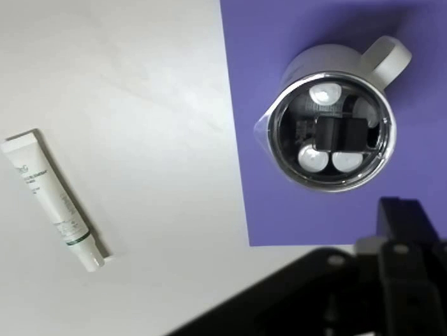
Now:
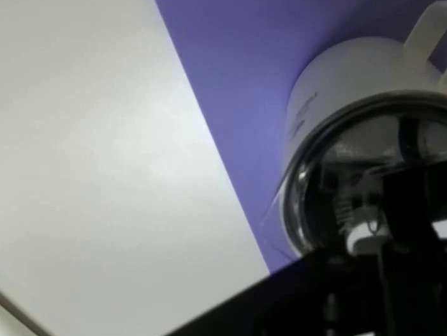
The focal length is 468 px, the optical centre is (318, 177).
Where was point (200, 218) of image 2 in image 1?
[205, 136]
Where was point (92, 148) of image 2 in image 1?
[149, 69]
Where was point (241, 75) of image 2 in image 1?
[258, 47]
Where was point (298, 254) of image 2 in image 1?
[270, 150]
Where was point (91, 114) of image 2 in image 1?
[155, 47]
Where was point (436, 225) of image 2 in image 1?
[349, 154]
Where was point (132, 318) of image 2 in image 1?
[137, 197]
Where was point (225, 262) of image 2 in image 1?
[213, 171]
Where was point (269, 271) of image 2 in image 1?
[241, 186]
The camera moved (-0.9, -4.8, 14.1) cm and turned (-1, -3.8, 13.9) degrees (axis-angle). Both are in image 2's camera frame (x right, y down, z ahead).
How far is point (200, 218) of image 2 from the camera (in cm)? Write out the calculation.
Match in image 1: (205, 136)
Lens distortion: small
With the camera's turn undone = (205, 136) rotated by (1, 3.8, -13.9) degrees = (230, 153)
Disparity in y = 153 - 218 = -65 px
Pixels from centre = 153 - 177 = -24 px
Depth = (focal length × move down - pixels from centre × move ahead) / disparity = (468 × (-4.8) - (-24) × 14.1) / (-65) = (-2246.4 - (-338.4)) / (-65) = -1908 / (-65) = 29.4 cm
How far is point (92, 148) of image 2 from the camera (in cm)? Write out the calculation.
Match in image 1: (149, 69)
Lens distortion: small
With the camera's turn undone = (149, 69) rotated by (1, 3.8, -13.9) degrees = (161, 102)
Disparity in x = 161 - 92 = 69 px
Pixels from centre = 161 - 318 = -157 px
Depth = (focal length × move right - pixels from centre × move ahead) / disparity = (468 × (-0.9) - (-157) × 14.1) / 69 = (-421.2 - (-2213.7)) / 69 = 1792.5 / 69 = 26.0 cm
